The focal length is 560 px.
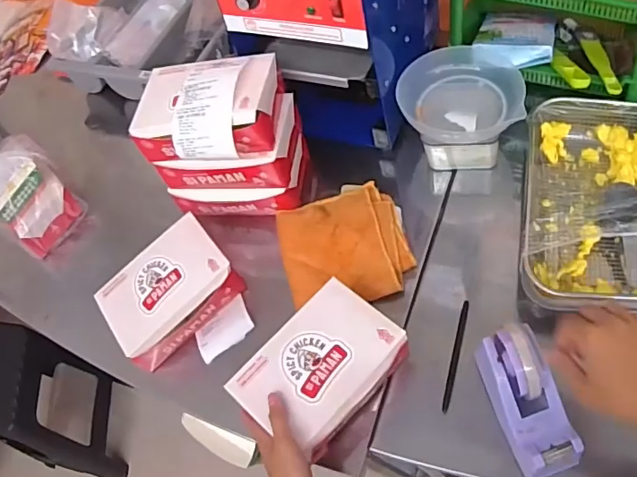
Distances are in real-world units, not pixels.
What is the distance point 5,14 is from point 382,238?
1318 millimetres

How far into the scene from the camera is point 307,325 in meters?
0.594

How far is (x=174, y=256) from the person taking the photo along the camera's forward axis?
68.6 cm

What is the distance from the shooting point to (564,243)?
2.040 ft

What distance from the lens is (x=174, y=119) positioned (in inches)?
24.63

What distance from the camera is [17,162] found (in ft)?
2.579

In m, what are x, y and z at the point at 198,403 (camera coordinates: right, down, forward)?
(-0.342, 0.436, 1.422)

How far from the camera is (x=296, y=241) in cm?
71.0

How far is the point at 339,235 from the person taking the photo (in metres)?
0.690

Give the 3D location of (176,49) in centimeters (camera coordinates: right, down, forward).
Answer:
(-26.2, -30.9, 90.1)

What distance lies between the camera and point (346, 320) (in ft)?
1.919

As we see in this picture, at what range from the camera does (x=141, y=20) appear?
941 millimetres

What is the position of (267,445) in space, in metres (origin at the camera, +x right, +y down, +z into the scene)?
(-0.063, 0.207, 0.537)
